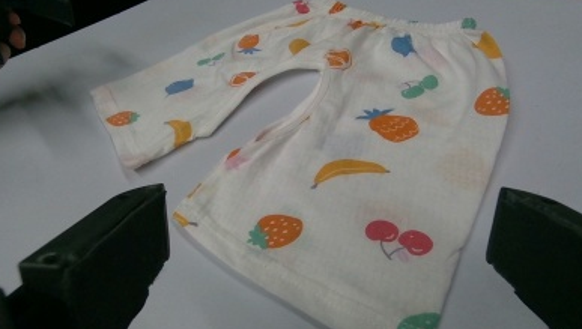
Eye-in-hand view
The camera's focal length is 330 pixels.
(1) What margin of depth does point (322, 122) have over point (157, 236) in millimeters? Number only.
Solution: 157
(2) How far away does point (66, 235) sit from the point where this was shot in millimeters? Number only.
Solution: 62
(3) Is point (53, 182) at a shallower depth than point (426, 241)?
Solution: No.
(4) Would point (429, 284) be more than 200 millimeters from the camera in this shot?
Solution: No.
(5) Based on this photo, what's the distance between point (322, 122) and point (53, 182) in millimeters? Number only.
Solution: 217
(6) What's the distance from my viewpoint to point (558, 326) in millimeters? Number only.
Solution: 69
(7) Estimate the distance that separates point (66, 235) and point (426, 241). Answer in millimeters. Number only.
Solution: 153
